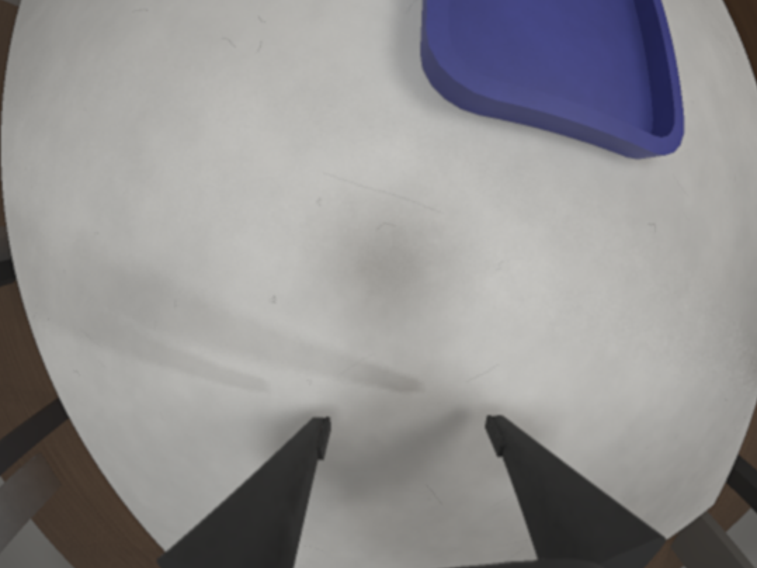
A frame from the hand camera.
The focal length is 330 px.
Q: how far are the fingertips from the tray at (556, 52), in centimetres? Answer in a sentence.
I'd put it at 16.8 cm.

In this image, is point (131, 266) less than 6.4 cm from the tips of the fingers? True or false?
false

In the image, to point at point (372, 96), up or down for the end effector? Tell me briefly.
Direction: up.

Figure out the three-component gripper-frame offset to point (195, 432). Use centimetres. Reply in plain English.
10.6 cm to the left, 2.3 cm down and 1.1 cm forward from the fingertips.

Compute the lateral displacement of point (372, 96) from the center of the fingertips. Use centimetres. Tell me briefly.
1.5 cm to the left, roughly.

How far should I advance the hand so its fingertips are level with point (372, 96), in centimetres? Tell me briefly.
Around 1.5 cm forward.

